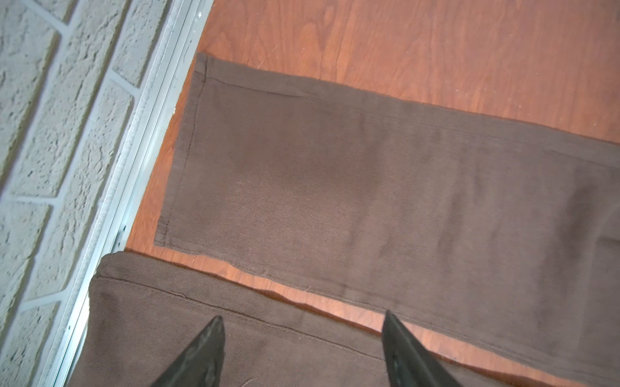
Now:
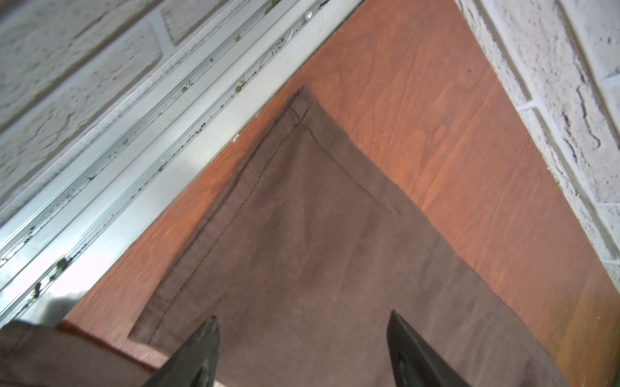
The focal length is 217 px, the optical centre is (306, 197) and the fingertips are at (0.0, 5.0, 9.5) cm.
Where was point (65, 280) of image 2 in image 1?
[126, 235]
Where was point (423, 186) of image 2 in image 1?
[331, 63]
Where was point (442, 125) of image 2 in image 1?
[328, 7]
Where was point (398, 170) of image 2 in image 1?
[300, 64]
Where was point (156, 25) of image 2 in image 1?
[115, 79]
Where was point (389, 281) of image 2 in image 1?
[327, 150]
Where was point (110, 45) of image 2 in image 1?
[95, 99]
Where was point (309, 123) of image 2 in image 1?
[211, 74]
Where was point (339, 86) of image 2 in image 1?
[227, 39]
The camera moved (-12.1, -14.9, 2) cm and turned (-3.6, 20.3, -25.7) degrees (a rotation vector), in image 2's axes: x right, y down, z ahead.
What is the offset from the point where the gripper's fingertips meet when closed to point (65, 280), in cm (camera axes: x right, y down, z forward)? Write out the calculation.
Same point in image 1: (126, 235)
Lens distortion: small
Without the rotation = (126, 235) rotated by (3.6, -20.3, 25.7) degrees = (-63, 89)
Shift in y = 89 - 280 = -191 px
Pixels from centre = 89 - 197 = -108 px
Depth = (focal length * move down - pixels from centre * move ahead) / shift = (217 * (-14.9) - (-108) * 2) / (-191) = (-3233.3 - (-216)) / (-191) = -3017.3 / (-191) = 15.8 cm
Right of the camera ≈ -17.6 cm
Down from the camera ≈ 5.7 cm
Offset = (right, down, depth) - fingertips = (-17.6, 5.7, 15.8) - (0.0, 5.0, 9.5) = (-17.6, 0.7, 6.3) cm
Would the fingertips close on that exact spot? no
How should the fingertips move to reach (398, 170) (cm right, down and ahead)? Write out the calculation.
Same point in image 1: (300, 64)
Lens distortion: small
Without the rotation = (300, 64) rotated by (3.6, -20.3, 25.7) degrees = (288, 35)
Shift in y = 35 - 170 = -135 px
Pixels from centre = 35 - 197 = -162 px
Depth = (focal length * move down - pixels from centre * move ahead) / shift = (217 * (-14.9) - (-162) * 2) / (-135) = (-3233.3 - (-324)) / (-135) = -2909.3 / (-135) = 21.6 cm
Right of the camera ≈ 9.2 cm
Down from the camera ≈ -2.5 cm
Offset = (right, down, depth) - fingertips = (9.2, -2.5, 21.6) - (0.0, 5.0, 9.5) = (9.2, -7.5, 12.1) cm
Would the fingertips close on that exact spot? no
